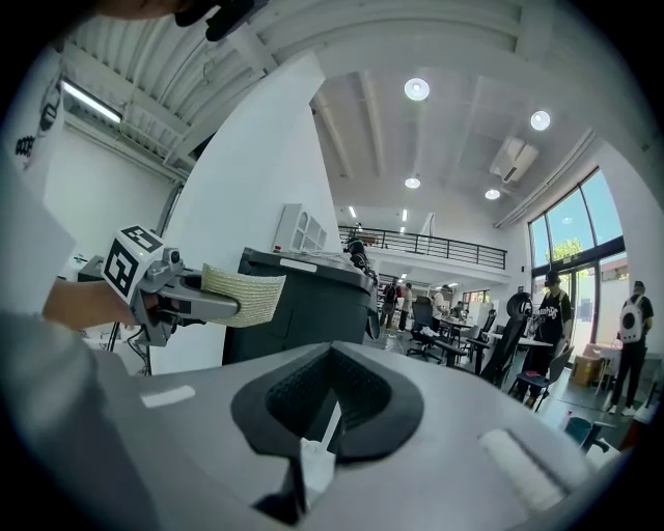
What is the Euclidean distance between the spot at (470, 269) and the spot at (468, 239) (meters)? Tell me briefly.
roughly 1.08 meters

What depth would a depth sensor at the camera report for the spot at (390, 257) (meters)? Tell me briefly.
Depth: 5.32 meters.

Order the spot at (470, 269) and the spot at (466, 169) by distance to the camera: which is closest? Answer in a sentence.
The closer one is the spot at (466, 169).

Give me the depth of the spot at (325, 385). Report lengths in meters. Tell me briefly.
Approximately 0.10 meters.

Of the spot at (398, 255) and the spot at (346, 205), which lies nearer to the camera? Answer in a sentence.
The spot at (398, 255) is nearer.

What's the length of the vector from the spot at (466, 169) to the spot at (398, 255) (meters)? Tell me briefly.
3.68 meters

